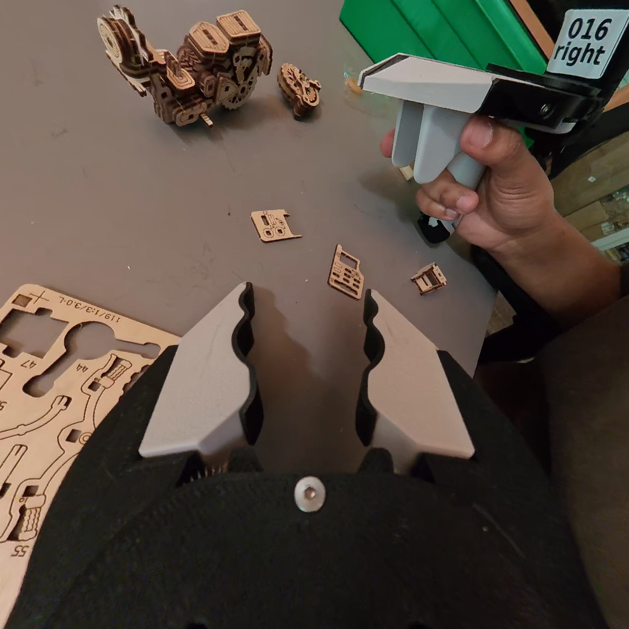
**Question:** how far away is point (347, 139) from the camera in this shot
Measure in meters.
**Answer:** 0.257 m.

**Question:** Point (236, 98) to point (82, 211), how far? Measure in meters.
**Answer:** 0.132 m.

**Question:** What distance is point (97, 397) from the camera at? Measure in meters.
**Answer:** 0.106 m.

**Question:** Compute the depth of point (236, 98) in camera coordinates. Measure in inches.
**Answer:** 7.3 in.

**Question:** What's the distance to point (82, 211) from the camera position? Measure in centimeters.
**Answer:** 12.6 cm.

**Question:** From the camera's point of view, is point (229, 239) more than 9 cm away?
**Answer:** Yes.

